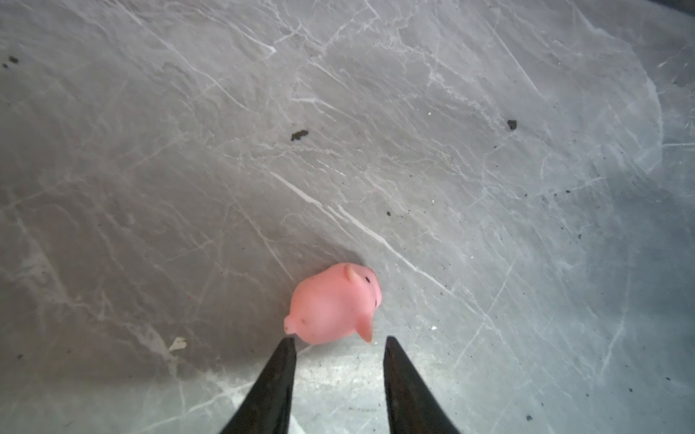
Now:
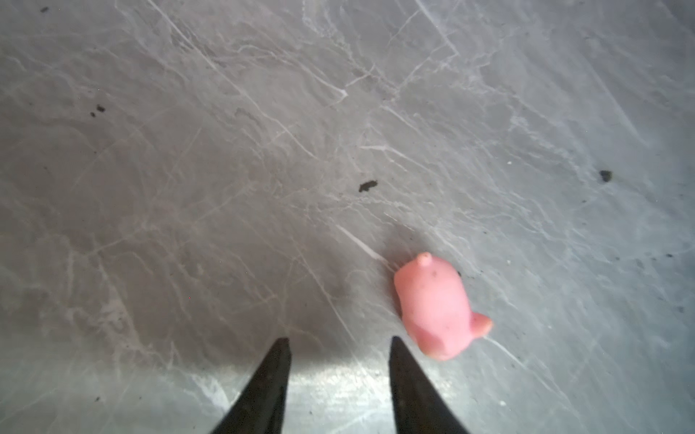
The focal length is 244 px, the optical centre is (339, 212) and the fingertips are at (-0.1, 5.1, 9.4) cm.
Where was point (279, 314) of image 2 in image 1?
[216, 259]
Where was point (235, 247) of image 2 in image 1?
[167, 196]
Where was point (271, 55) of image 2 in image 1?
[198, 12]
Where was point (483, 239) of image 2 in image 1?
[409, 182]
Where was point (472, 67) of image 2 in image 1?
[392, 29]
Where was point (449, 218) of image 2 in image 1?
[377, 163]
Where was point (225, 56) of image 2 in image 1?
[150, 12]
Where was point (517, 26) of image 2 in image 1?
out of view
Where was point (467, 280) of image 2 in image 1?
[397, 218]
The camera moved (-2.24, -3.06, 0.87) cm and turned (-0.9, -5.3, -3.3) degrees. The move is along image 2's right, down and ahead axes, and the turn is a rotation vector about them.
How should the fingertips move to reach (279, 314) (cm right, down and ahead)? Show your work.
In image 1: (216, 259)
Lens distortion: small
With the camera's turn undone = (216, 259) rotated by (0.9, 5.3, 3.3) degrees = (241, 247)
Disparity in y = 247 - 314 = -67 px
Pixels from centre = 247 - 212 = 35 px
Depth = (focal length × move down - pixels from centre × move ahead) / disparity = (244 × (-3.06) - 35 × 0.87) / (-67) = (-746.64 - 30.45) / (-67) = -777.09 / (-67) = 11.6 cm
Right of the camera ≈ -2.8 cm
Down from the camera ≈ 4.6 cm
From the fingertips = (right, down, depth) - fingertips = (-2.8, 4.6, 11.6) - (-0.1, 5.1, 9.4) = (-2.7, -0.5, 2.2) cm
Between the fingers? no
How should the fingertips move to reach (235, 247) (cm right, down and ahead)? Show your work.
In image 1: (167, 196)
Lens distortion: small
With the camera's turn undone = (167, 196) rotated by (0.9, 5.3, 3.3) degrees = (200, 184)
Disparity in y = 184 - 247 = -63 px
Pixels from centre = 184 - 212 = -28 px
Depth = (focal length × move down - pixels from centre × move ahead) / disparity = (244 × (-3.06) - (-28) × 0.87) / (-63) = (-746.64 - (-24.36)) / (-63) = -722.28 / (-63) = 11.5 cm
Right of the camera = (x - centre x) × depth / focal length = (235 - 339) × 11.5 / 244 = -4.9 cm
Down from the camera = (y - centre y) × depth / focal length = (247 - 212) × 11.5 / 244 = 1.6 cm
From the fingertips = (right, down, depth) - fingertips = (-4.9, 1.6, 11.5) - (-0.1, 5.1, 9.4) = (-4.8, -3.5, 2.1) cm
Between the fingers? no
